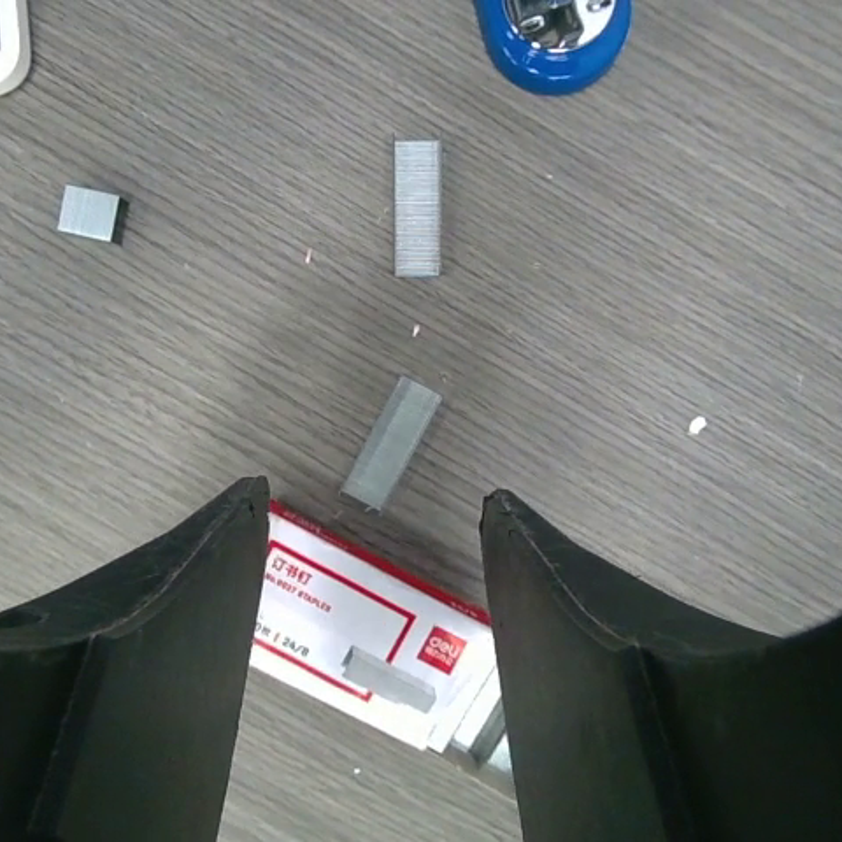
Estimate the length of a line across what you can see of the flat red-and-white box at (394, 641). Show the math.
Actual span ~ 4.1 cm
Endpoints: (355, 720), (425, 580)
Span in the image = sqrt((425 - 355)**2 + (720 - 580)**2) = 157 px
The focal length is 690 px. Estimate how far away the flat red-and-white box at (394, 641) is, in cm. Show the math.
Distance from the camera = focal length * actual span / span in the image = 690 * 4.1 / 157 = 18.0 cm
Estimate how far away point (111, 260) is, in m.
0.18
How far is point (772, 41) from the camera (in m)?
0.18
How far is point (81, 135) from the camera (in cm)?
18.1
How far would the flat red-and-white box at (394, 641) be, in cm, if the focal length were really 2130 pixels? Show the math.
Distance from the camera = focal length * actual span / span in the image = 2130 * 4.1 / 157 = 55.6 cm
